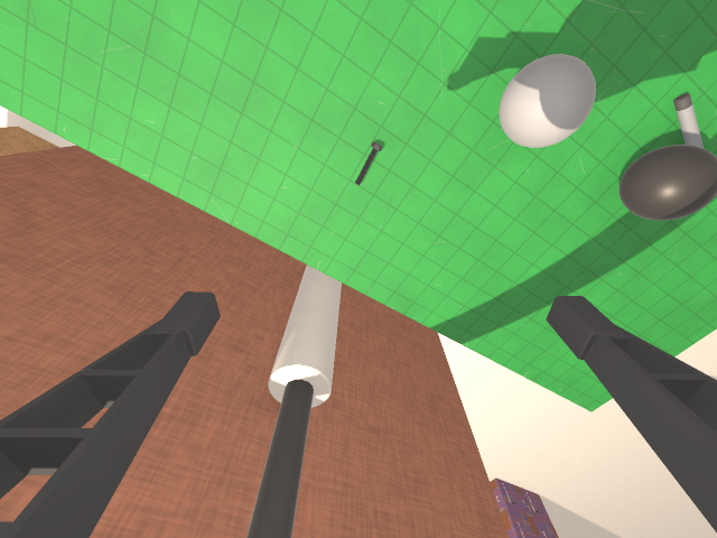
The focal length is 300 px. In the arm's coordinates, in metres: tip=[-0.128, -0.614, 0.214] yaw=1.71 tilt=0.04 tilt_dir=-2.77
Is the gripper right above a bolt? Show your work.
Bolt: at (369, 161)
Spot straight below the gripper: (367, 169)
Offset right in the image ~ 0.002 m
Offset up in the image ~ 0.007 m
Image right, in the arm's axes = (cos(yaw), sin(yaw)) = (cos(1.71), sin(1.71)) = (-0.139, 0.990)
Image up, in the arm's axes = (-sin(yaw), cos(yaw)) = (-0.990, -0.139)
Move = offset right * image right + offset up * image up = 0.002 * (-0.139, 0.990) + 0.007 * (-0.990, -0.139) = (-0.007, 0.001) m
New position = tip + move = (-0.128, -0.614) + (-0.007, 0.001) = (-0.135, -0.613) m
Distance to move = sqrt((-0.007)**2 + 0.001**2) = 0.007 m
Lined up (within 0.02 m)? 0.007 < 0.02, so yes
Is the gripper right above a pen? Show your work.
Pen: at (688, 120)
Spot straight below the gripper: (367, 169)
Offset right in the image ~ 0.290 m
Offset up in the image ~ 0.047 m
Image right, in the arm's axes = (cos(yaw), sin(yaw)) = (cos(1.71), sin(1.71)) = (-0.139, 0.990)
Image up, in the arm's axes = (-sin(yaw), cos(yaw)) = (-0.990, -0.139)
Move = offset right * image right + offset up * image up = 0.290 * (-0.139, 0.990) + 0.047 * (-0.990, -0.139) = (-0.087, 0.281) m
New position = tip + move = (-0.128, -0.614) + (-0.087, 0.281) = (-0.215, -0.333) m
Distance to move = sqrt((-0.087)**2 + 0.281**2) = 0.294 m
Lined up (within 0.02 m)? 0.294 >= 0.02, so no
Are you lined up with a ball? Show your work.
Ball: at (547, 101)
Spot straight below the gripper: (367, 169)
Offset right in the image ~ 0.128 m
Offset up in the image ~ 0.059 m
Image right, in the arm's axes = (cos(yaw), sin(yaw)) = (cos(1.71), sin(1.71)) = (-0.139, 0.990)
Image up, in the arm's axes = (-sin(yaw), cos(yaw)) = (-0.990, -0.139)
Move = offset right * image right + offset up * image up = 0.128 * (-0.139, 0.990) + 0.059 * (-0.990, -0.139) = (-0.076, 0.119) m
New position = tip + move = (-0.128, -0.614) + (-0.076, 0.119) = (-0.204, -0.495) m
Distance to move = sqrt((-0.076)**2 + 0.119**2) = 0.141 m
Lined up (within 0.02 m)? 0.141 >= 0.02, so no
